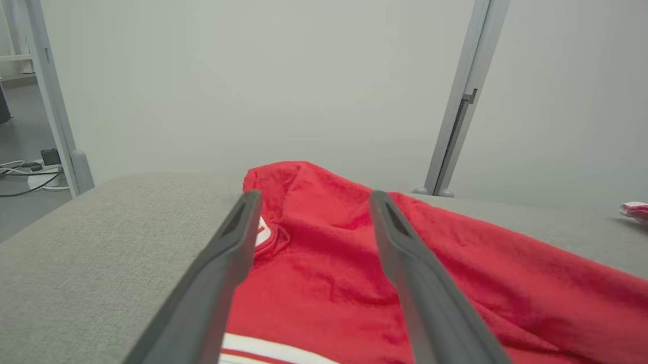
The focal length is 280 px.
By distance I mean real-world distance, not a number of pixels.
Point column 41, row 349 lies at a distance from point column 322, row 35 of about 0.629 meters.
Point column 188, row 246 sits 0.286 meters from the camera.
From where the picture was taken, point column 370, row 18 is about 0.579 meters away.
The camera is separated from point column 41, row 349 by 0.184 meters.
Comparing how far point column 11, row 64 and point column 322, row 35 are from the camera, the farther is point column 11, row 64.
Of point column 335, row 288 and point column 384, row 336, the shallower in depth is point column 384, row 336.
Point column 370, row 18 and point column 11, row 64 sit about 3.416 meters from each other.
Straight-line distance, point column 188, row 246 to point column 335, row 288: 0.157 meters.
